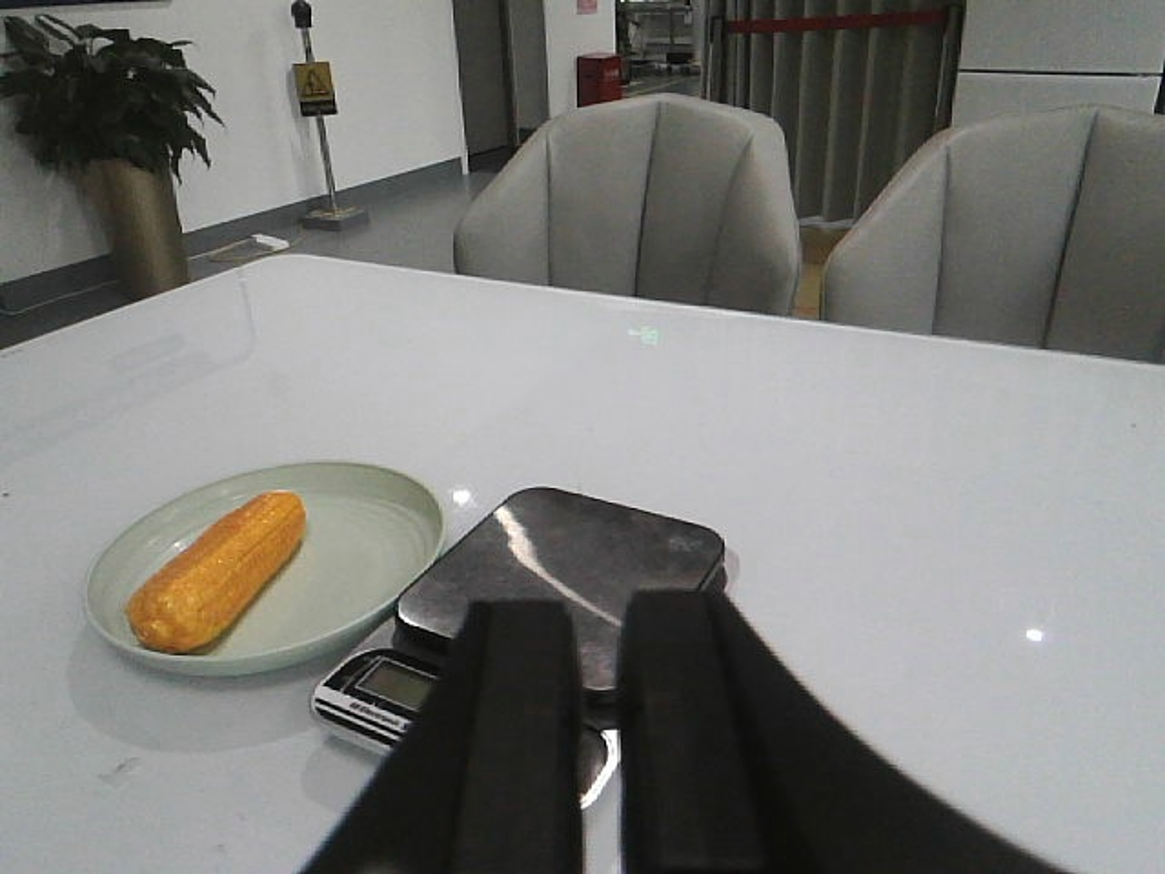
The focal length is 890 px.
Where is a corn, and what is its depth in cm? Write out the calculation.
Location: (217, 569)
Edge pixels: (142, 646), (302, 505)
Size in the image = √((302 - 142)² + (646 - 505)²) = 213 px
True size ≈ 12.2 cm
Distance from the camera = focal length × true size / size in the image = 890 × 12.2 / 213 = 51.0 cm
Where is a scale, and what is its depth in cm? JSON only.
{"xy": [565, 556], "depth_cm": 47.8}
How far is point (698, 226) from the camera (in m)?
1.214
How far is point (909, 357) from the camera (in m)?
0.803
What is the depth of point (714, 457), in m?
0.649
